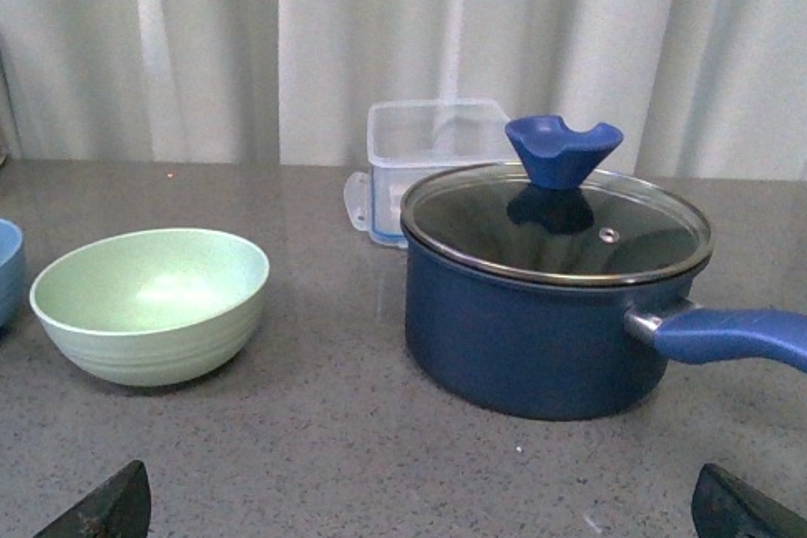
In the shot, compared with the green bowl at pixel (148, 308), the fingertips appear lower.
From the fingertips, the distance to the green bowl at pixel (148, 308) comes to 14 inches.
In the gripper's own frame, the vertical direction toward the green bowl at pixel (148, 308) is down.
